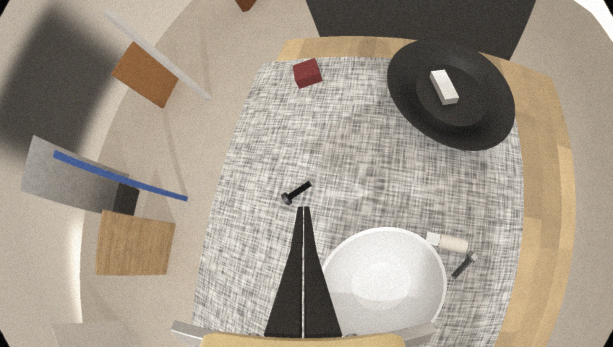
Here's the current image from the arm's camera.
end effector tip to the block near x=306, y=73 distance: 19 cm
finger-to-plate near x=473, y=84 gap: 27 cm
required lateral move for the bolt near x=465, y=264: Right
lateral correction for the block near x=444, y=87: Right
